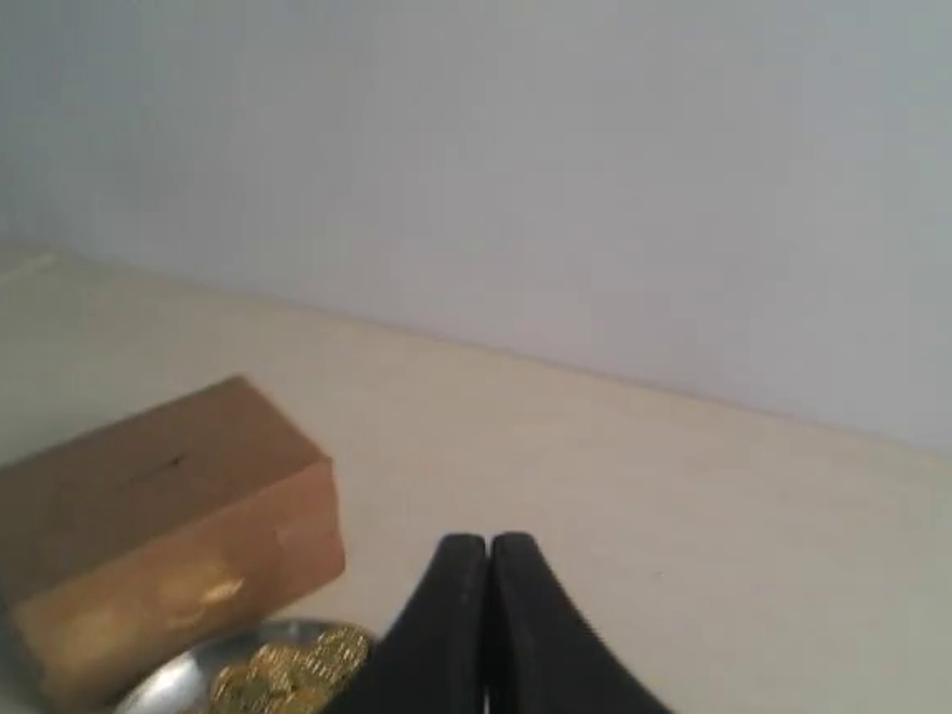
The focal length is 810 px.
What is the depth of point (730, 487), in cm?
61.3
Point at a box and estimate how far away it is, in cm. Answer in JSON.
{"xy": [154, 514], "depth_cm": 46.7}
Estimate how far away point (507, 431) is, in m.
0.681
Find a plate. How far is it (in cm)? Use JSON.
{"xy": [154, 696], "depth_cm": 47.8}
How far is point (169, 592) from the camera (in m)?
0.473
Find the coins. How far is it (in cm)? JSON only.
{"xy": [239, 706], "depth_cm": 47.4}
